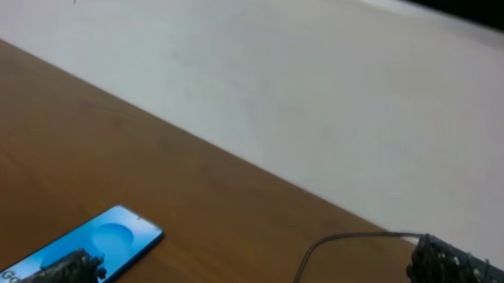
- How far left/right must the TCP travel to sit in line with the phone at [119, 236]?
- left: 14.0 centimeters
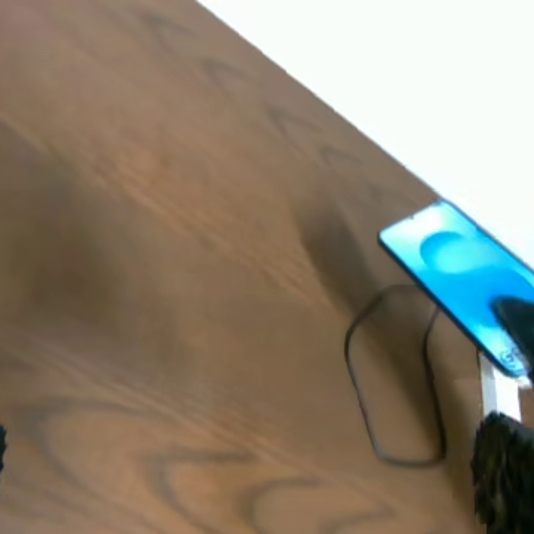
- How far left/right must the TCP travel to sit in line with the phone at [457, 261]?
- right: 16.8 centimeters
